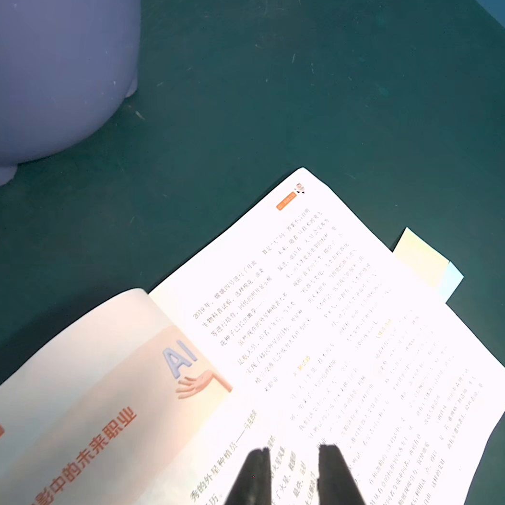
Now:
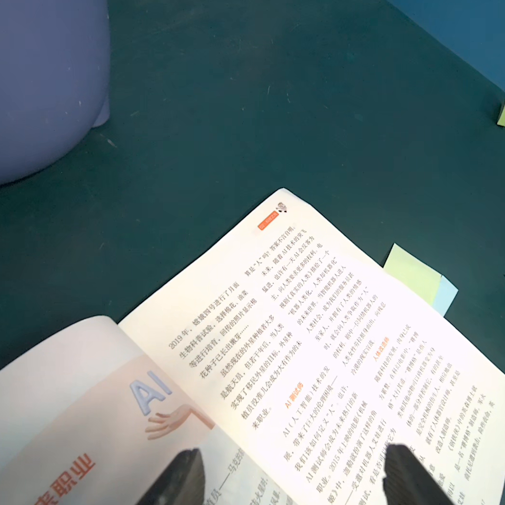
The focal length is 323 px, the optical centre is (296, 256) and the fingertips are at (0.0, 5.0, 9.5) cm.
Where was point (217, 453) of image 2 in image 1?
[235, 413]
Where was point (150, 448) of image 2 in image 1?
[180, 406]
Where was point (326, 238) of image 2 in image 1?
[340, 221]
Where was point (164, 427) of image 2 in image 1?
[191, 389]
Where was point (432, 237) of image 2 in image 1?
[444, 222]
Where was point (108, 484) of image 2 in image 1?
[147, 432]
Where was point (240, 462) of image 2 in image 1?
[253, 421]
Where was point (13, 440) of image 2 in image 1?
[70, 392]
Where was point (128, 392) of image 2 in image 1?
[161, 357]
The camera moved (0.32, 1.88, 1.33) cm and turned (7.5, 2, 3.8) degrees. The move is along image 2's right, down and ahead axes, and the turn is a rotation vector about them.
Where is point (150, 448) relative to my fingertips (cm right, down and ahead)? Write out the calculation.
Match in image 1: (180, 406)
Lens distortion: small
Without the rotation = (180, 406) rotated by (-7.5, -2, -3.8) degrees = (170, 472)
Parallax in y = 472 - 448 = 24 px
Pixels from centre = 472 - 256 = 216 px
Depth = (focal length * move down - pixels from centre * move ahead) / parallax = (323 * 1.88 - 216 * 1.33) / 24 = (607.24 - 287.28) / 24 = 319.96 / 24 = 13.3 cm
Right of the camera: about -6.0 cm
Down from the camera: about 7.4 cm
From the fingertips = (right, down, depth) - fingertips = (-6.0, 7.4, 13.3) - (0.0, 5.0, 9.5) = (-6.0, 2.4, 3.8) cm
Would the fingertips close on that exact spot? no
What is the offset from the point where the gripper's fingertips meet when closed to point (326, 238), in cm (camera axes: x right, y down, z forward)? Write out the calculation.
Match in image 1: (340, 221)
Lens distortion: small
Without the rotation = (340, 221) rotated by (-7.5, -2, -3.8) degrees = (327, 261)
Parallax in y = 261 - 238 = 23 px
Pixels from centre = 261 - 256 = 5 px
Depth = (focal length * move down - pixels from centre * move ahead) / parallax = (323 * 1.88 - 5 * 1.33) / 23 = (607.24 - 6.65) / 23 = 600.59 / 23 = 26.1 cm
Right of the camera: about 2.4 cm
Down from the camera: about -1.3 cm
From the fingertips = (right, down, depth) - fingertips = (2.4, -1.3, 26.1) - (0.0, 5.0, 9.5) = (2.4, -6.3, 16.6) cm
Would the fingertips close on that exact spot? no
